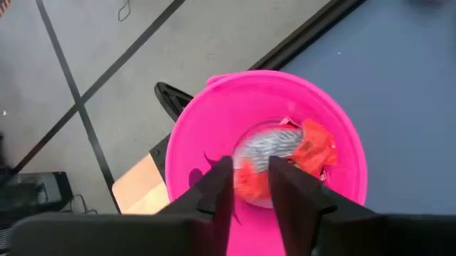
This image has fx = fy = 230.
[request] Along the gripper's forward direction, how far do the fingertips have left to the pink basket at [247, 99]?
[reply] about 10.4 centimeters
